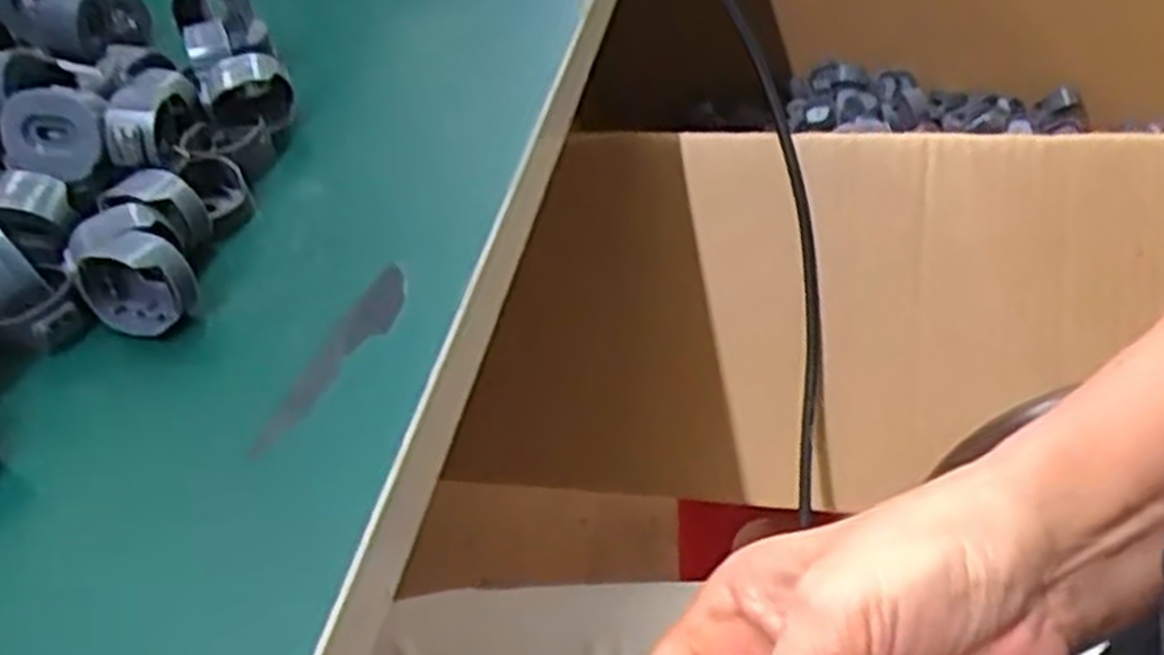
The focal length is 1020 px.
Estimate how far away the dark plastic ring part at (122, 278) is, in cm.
28.4
